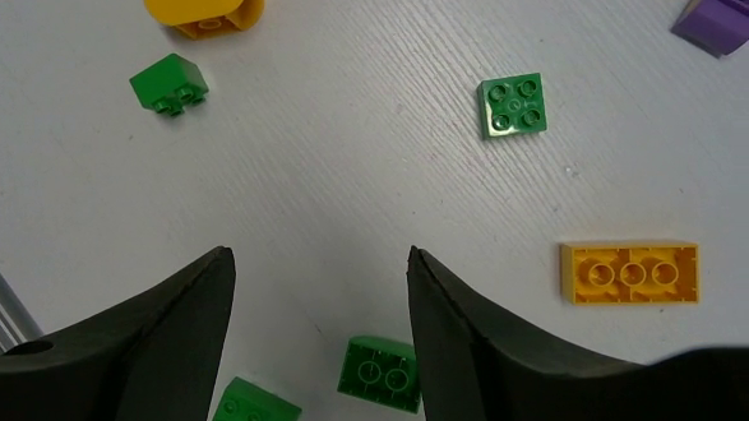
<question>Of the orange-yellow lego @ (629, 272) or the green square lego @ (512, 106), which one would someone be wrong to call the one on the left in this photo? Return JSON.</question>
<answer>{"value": "the orange-yellow lego"}</answer>
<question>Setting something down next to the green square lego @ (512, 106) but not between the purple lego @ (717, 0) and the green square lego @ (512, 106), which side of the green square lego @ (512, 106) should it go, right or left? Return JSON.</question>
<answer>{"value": "left"}</answer>
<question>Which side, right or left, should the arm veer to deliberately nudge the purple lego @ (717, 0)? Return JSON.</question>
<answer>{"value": "right"}</answer>
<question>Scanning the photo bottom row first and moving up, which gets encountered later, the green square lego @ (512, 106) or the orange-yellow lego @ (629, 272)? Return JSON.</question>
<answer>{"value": "the green square lego"}</answer>
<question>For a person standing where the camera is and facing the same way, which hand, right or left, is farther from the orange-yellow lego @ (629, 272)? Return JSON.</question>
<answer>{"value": "left"}</answer>
